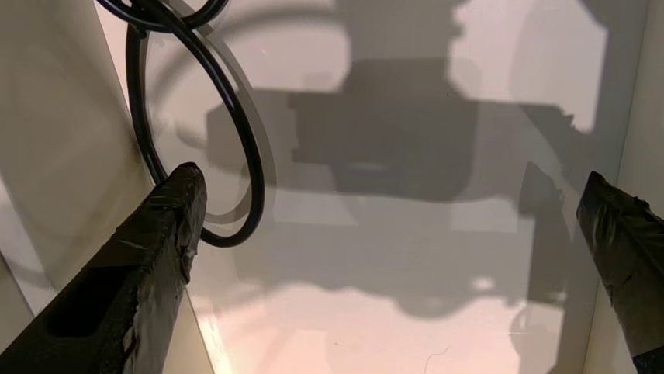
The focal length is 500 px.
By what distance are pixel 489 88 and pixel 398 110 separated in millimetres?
32

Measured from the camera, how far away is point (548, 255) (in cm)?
19.4

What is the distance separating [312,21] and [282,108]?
0.033 metres

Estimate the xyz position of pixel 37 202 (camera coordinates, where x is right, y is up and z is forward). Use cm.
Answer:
(-9.1, -0.5, 15.8)

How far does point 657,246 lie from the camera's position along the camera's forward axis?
9.5 cm

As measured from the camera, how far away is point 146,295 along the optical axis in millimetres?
88

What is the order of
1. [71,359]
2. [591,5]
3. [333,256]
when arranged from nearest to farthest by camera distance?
[71,359]
[591,5]
[333,256]

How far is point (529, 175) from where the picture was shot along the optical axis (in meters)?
0.181

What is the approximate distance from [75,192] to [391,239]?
11.8 centimetres

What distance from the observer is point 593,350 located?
20.4cm

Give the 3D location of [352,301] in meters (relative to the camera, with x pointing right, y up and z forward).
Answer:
(0.010, -0.052, 0.222)

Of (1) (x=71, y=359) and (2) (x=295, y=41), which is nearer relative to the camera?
(1) (x=71, y=359)

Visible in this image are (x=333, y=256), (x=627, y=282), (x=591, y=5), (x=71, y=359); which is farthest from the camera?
(x=333, y=256)

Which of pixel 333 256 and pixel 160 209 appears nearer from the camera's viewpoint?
pixel 160 209

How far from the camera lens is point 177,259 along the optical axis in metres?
0.107

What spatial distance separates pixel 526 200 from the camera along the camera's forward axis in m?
0.185

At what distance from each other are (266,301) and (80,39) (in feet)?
0.425

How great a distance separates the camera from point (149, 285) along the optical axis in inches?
3.48

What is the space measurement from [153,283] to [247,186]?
11.4 cm

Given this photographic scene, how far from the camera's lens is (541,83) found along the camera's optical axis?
16.6 centimetres

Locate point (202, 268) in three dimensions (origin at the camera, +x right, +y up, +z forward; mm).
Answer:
(-59, -37, 229)

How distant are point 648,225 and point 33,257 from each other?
0.169m

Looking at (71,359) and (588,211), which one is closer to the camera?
(71,359)
